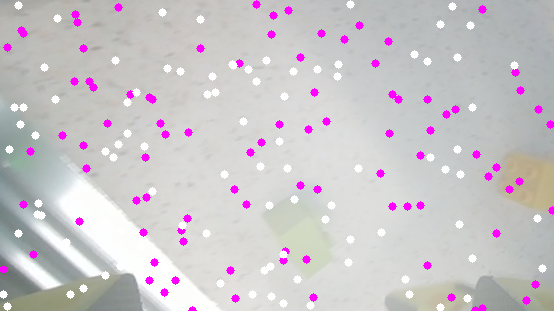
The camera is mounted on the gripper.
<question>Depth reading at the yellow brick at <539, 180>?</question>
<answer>0.320 m.</answer>
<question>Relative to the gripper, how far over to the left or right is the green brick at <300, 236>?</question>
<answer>Left: 0.003 m.</answer>
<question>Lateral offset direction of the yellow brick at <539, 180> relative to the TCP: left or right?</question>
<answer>Right.</answer>
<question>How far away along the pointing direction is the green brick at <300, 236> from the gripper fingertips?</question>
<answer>0.138 m.</answer>
